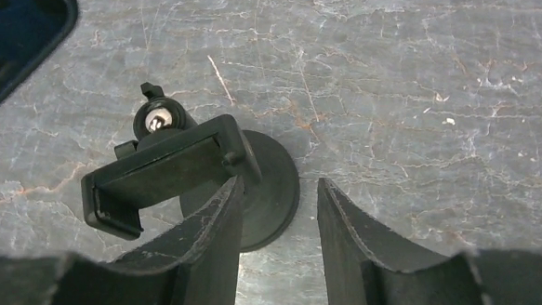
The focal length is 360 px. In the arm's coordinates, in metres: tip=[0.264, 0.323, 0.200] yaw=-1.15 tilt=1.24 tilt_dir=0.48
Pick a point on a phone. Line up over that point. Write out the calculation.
Phone: pixel (33, 6)
Spot straight below the gripper: (314, 235)
Offset right in the image ≈ -0.077 m
Offset up in the image ≈ 0.052 m
Image right, in the arm's axes = (cos(yaw), sin(yaw)) = (cos(-1.15), sin(-1.15)) = (0.408, -0.913)
Image up, in the arm's axes = (-sin(yaw), cos(yaw)) = (0.913, 0.408)
Move = offset right · image right + offset up · image up = -0.077 · (0.408, -0.913) + 0.052 · (0.913, 0.408) = (0.016, 0.092) m
Goal = tip + move = (0.264, 0.323) + (0.016, 0.092) = (0.280, 0.415) m
Distance to move = √(0.016² + 0.092²) = 0.093 m
Lined up before the move (within 0.02 m)? 0.093 ≥ 0.02, so no
